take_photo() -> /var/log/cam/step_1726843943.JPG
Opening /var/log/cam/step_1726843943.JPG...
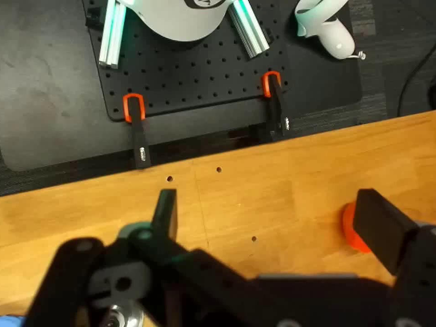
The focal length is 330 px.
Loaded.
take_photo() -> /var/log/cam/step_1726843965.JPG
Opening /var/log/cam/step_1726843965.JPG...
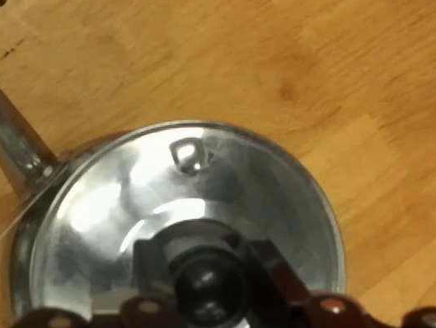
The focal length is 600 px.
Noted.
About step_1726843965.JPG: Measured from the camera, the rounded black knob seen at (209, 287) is 0.172 metres away.
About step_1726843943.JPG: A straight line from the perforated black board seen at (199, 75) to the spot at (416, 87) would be 1.703 metres long.
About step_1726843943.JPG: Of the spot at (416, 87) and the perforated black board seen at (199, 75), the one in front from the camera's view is the perforated black board seen at (199, 75).
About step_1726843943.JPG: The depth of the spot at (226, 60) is 0.540 metres.
